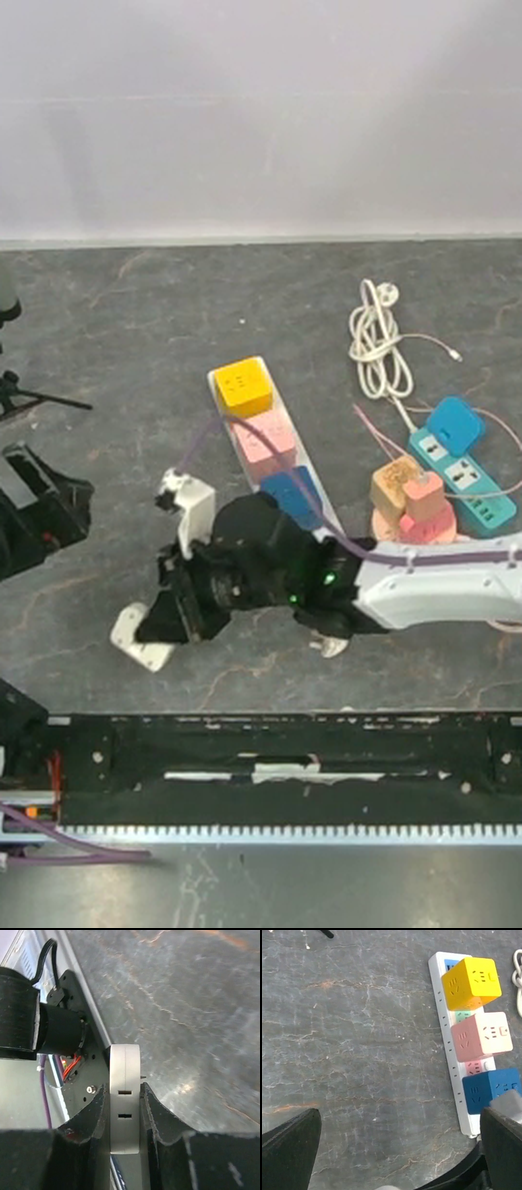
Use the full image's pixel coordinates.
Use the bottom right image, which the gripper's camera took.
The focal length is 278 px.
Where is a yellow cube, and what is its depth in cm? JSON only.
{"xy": [471, 984], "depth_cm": 38.7}
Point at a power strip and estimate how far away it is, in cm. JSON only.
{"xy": [446, 1031], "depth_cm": 44.6}
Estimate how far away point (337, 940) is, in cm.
40.1
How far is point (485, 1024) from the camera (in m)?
0.39
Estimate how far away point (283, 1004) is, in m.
0.35
